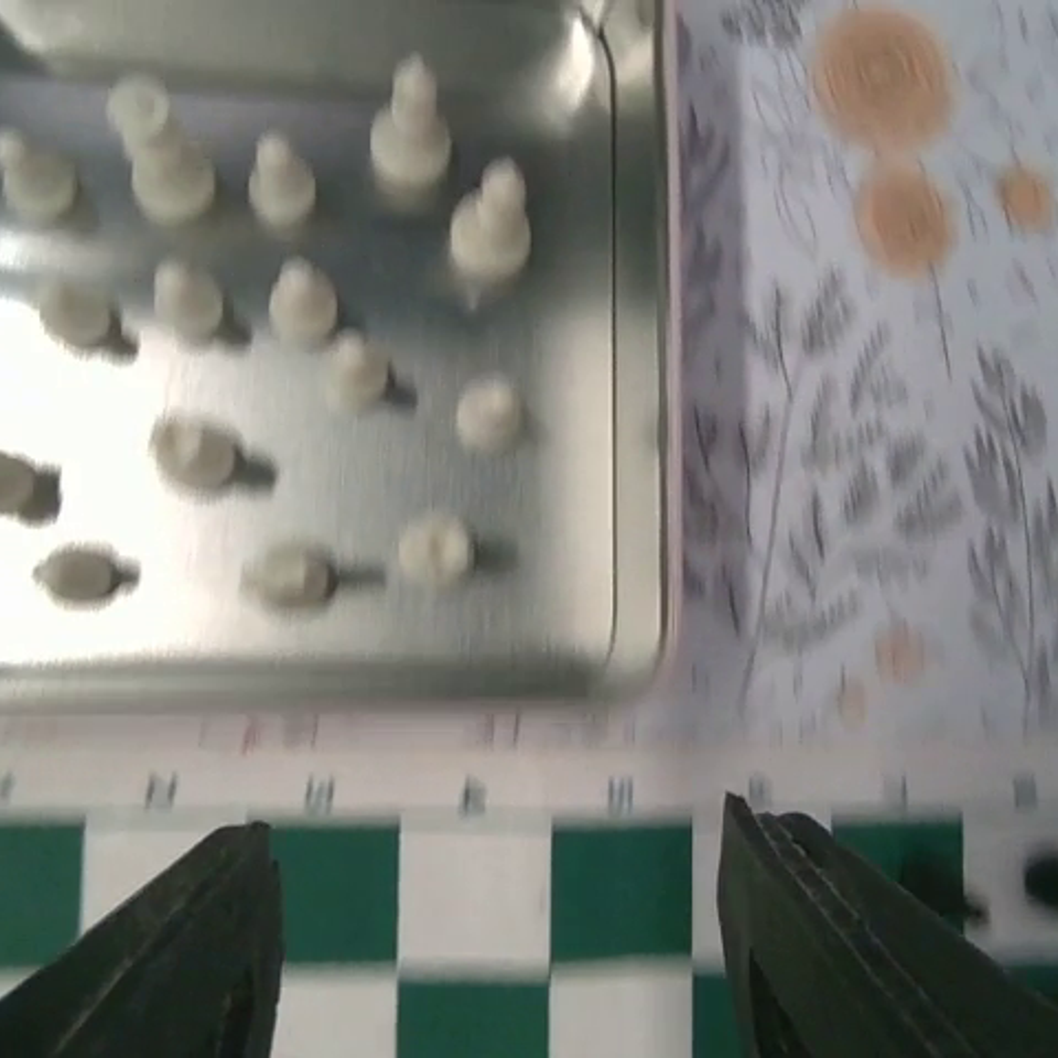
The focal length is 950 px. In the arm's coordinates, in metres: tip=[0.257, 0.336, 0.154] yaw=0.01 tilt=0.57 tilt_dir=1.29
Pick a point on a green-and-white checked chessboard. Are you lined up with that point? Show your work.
Green-and-white checked chessboard: at (501, 920)
Going straight down, the gripper lands at: (426, 735)
Error right in the image: about 0.019 m
Error up in the image: about -0.045 m
Image right, in the arm's axes = (cos(yaw), sin(yaw)) = (cos(0.01), sin(0.01)) = (1.000, 0.010)
Image up, in the arm's axes = (-sin(yaw), cos(yaw)) = (-0.010, 1.000)
Move = error right * image right + error up * image up = 0.019 * (1.000, 0.010) + (-0.045) * (-0.010, 1.000) = (0.019, -0.045) m
New position = tip + move = (0.257, 0.336) + (0.019, -0.045) = (0.276, 0.291) m
Length of the move = sqrt(0.019^2 + (-0.045)^2) = 0.049 m
Lined up (within 0.02 m)? 0.049 >= 0.02, so no
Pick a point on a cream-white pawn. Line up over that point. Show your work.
Cream-white pawn: at (488, 236)
Going straight down, the gripper lands at: (426, 735)
Error right in the image: about 0.014 m
Error up in the image: about 0.120 m
Image right, in the arm's axes = (cos(yaw), sin(yaw)) = (cos(0.01), sin(0.01)) = (1.000, 0.010)
Image up, in the arm's axes = (-sin(yaw), cos(yaw)) = (-0.010, 1.000)
Move = error right * image right + error up * image up = 0.014 * (1.000, 0.010) + 0.120 * (-0.010, 1.000) = (0.013, 0.120) m
New position = tip + move = (0.257, 0.336) + (0.013, 0.120) = (0.270, 0.456) m
Length of the move = sqrt(0.013^2 + 0.120^2) = 0.121 m
Lined up before the move (within 0.02 m)? 0.121 >= 0.02, so no
